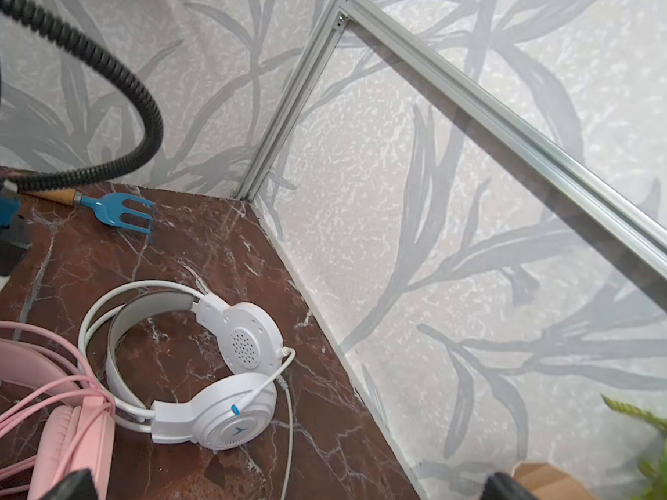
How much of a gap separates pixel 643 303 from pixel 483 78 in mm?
308

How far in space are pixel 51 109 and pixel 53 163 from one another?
0.295 ft

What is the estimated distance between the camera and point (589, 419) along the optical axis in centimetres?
46.5

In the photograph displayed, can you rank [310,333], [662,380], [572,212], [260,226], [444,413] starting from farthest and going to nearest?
1. [260,226]
2. [310,333]
3. [444,413]
4. [572,212]
5. [662,380]

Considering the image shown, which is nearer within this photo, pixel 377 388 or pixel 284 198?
pixel 377 388

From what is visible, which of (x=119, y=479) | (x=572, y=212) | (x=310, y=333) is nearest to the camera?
(x=119, y=479)

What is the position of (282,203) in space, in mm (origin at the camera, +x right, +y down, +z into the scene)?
(-111, -89, 808)

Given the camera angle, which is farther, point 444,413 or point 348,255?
point 348,255

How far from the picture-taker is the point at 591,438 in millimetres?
463

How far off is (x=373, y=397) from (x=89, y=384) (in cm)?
44.5

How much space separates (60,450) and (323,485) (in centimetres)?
30.8

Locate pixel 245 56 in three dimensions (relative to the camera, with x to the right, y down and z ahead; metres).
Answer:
(-0.157, -0.312, 0.675)

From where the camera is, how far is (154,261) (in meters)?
0.546

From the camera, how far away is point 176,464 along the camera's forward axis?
376 millimetres

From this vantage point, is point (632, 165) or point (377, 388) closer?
point (632, 165)

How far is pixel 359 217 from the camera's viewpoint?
680mm

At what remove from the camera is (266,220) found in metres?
0.828

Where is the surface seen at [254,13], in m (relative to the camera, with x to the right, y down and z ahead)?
(-0.133, -0.360, 0.639)

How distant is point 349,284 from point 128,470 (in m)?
0.431

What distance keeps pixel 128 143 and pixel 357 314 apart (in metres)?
0.486

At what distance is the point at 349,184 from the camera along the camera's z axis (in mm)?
696

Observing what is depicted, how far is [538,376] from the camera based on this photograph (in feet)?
1.636

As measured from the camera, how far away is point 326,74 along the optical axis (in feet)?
2.413
